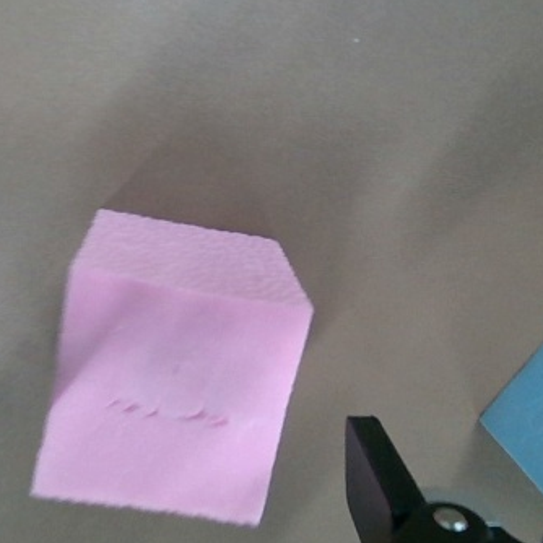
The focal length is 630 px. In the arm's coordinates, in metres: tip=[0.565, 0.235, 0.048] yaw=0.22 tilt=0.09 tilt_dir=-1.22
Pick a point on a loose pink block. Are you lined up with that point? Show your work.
Loose pink block: at (171, 387)
Where the gripper would land: (160, 430)
Error right in the picture ~ 0.003 m
Error up in the picture ~ 0.015 m
Picture right, in the arm's axes = (cos(yaw), sin(yaw)) = (cos(0.22), sin(0.22)) = (0.976, 0.218)
Picture up, in the arm's axes = (-sin(yaw), cos(yaw)) = (-0.218, 0.976)
Move = error right * picture right + error up * picture up = 0.003 * (0.976, 0.218) + 0.015 * (-0.218, 0.976) = (0.000, 0.015) m
Target = tip + move = (0.565, 0.235) + (0.000, 0.015) = (0.565, 0.250) m
Distance to move = sqrt(0.000**2 + 0.015**2) = 0.015 m
Lined up (within 0.02 m)? 0.015 < 0.02, so yes
